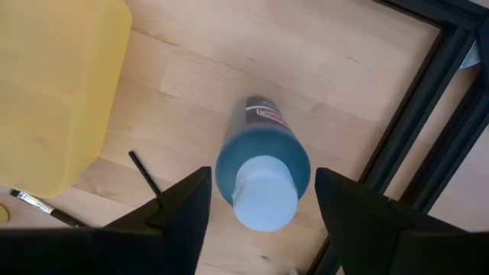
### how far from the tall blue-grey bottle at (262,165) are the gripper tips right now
0.8 cm in a straight line.

